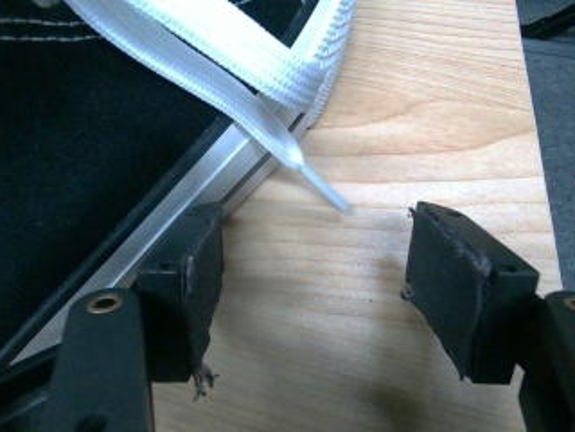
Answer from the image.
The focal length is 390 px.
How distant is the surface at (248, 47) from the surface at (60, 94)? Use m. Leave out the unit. 0.037
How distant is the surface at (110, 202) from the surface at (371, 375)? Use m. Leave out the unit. 0.073
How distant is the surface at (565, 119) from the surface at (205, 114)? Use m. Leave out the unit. 1.177
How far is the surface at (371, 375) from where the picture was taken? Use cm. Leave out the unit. 9.7
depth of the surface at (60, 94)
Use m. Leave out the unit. 0.073
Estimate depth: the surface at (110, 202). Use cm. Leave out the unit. 7.9
